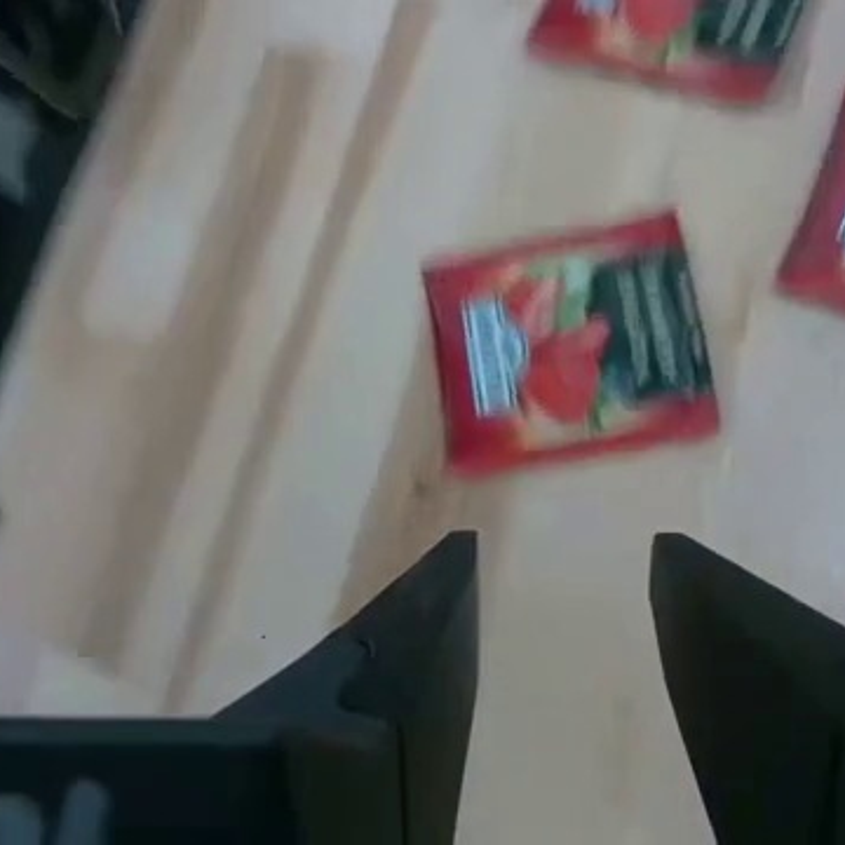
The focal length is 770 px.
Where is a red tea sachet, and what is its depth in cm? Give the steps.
Location: (702, 48)
Edges: (536, 51), (785, 51)
Span in pixels = 785 - 536 = 249 px
Physical span ~ 7.4 cm
Depth = focal length * physical span / span in pixels = 770 * 7.4 / 249 = 22.9 cm
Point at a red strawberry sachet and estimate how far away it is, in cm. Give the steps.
Location: (571, 350)
Edges: (438, 365), (700, 322)
Span in pixels = sqrt((700 - 438)**2 + (365 - 322)**2) = 266 px
Physical span ~ 7.4 cm
Depth = focal length * physical span / span in pixels = 770 * 7.4 / 266 = 21.4 cm
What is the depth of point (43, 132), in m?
0.265
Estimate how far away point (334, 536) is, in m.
0.220
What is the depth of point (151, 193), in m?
0.258
